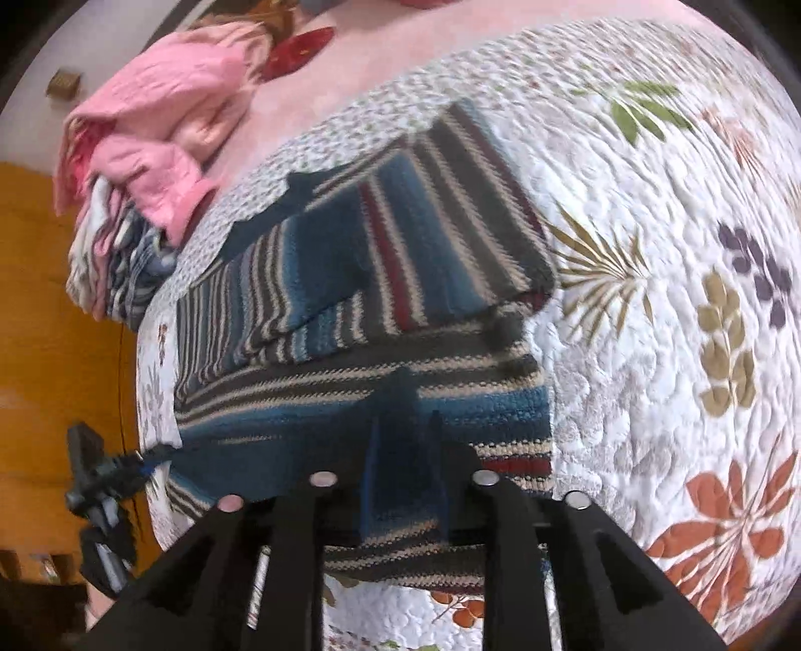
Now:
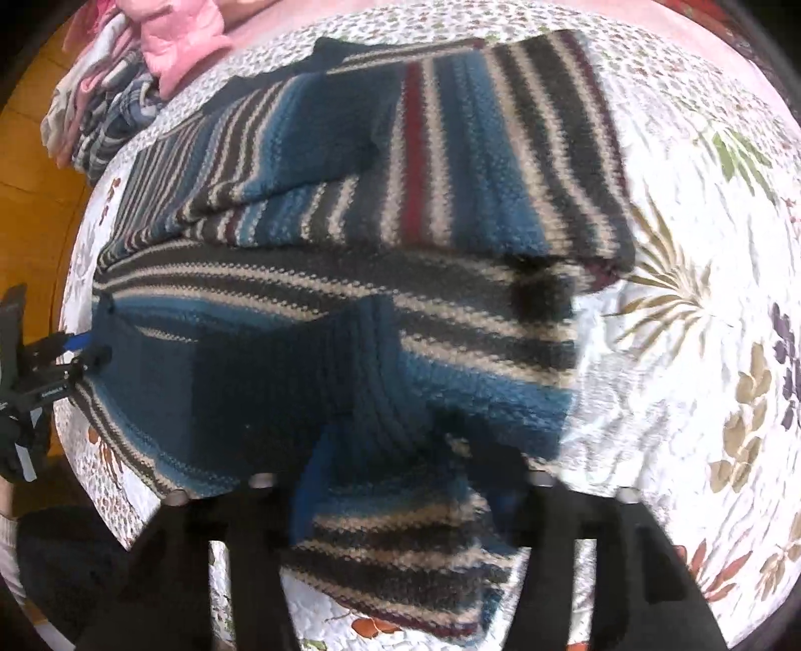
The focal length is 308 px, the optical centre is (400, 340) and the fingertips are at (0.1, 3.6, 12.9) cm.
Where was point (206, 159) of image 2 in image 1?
[245, 303]
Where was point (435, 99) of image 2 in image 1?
[388, 212]
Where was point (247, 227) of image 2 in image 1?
[299, 348]
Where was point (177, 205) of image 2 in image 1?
[237, 343]
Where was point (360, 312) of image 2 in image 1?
[392, 384]
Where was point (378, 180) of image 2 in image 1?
[374, 290]
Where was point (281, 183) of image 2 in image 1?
[312, 312]
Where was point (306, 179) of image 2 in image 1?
[327, 303]
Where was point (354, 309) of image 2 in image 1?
[387, 383]
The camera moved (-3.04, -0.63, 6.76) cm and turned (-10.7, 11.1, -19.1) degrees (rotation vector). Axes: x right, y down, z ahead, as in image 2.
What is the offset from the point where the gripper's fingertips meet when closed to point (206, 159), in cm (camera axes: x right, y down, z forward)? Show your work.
Match in image 1: (245, 303)
Lens distortion: too large to triangulate
Depth ≈ 18.5 cm
Right of the camera ≈ -16.2 cm
Down from the camera ≈ -15.0 cm
Offset = (right, down, depth) − fingertips = (-16.2, -15.0, 18.5) − (0.1, 3.6, 12.9) = (-16.3, -18.6, 5.6) cm
Is that point where the fingertips would close? no
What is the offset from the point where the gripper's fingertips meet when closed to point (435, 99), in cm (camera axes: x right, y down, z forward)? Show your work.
Match in image 1: (388, 212)
Lens distortion: too large to triangulate
Depth ≈ 13.8 cm
Right of the camera ≈ 2.0 cm
Down from the camera ≈ -14.1 cm
Offset = (right, down, depth) − fingertips = (2.0, -14.1, 13.8) − (0.1, 3.6, 12.9) = (1.9, -17.7, 0.9) cm
Is that point where the fingertips would close? no
